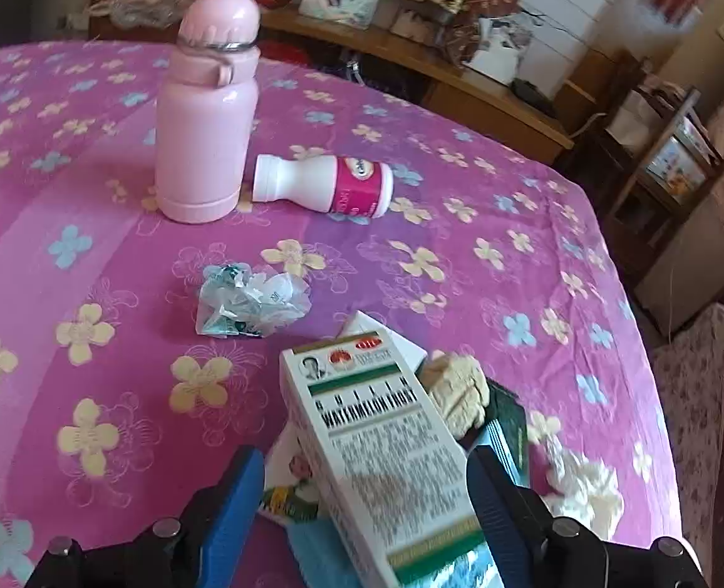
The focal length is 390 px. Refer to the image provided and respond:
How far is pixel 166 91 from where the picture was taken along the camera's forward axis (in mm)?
194

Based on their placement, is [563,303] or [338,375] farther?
[563,303]

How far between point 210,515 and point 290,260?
21.7 centimetres

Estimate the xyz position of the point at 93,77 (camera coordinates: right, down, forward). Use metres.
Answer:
(-0.377, -0.332, 0.388)

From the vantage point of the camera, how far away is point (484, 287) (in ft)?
1.10

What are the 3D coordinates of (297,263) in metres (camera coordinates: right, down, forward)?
(-0.046, -0.023, 0.276)

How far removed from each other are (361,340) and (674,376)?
1.04m

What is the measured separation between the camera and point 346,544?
0.386ft

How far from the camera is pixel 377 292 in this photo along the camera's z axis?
28.4 cm

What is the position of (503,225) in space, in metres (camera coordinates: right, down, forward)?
(0.164, -0.084, 0.425)

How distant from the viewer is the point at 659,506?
0.25m

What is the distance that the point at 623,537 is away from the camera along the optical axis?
215mm

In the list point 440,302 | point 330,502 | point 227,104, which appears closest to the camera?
point 330,502

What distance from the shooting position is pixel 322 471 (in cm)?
12.6

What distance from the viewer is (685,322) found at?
1.23 meters

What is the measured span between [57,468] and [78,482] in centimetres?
1.5

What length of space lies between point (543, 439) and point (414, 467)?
17.5 cm

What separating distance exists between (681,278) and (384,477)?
5.698ft

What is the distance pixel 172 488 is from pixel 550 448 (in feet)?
0.79

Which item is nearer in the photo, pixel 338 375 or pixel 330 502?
pixel 330 502

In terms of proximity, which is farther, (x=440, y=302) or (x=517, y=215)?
(x=517, y=215)

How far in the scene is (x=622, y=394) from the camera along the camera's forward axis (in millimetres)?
323

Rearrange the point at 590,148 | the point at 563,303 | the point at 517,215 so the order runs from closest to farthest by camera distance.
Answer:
the point at 563,303 < the point at 517,215 < the point at 590,148
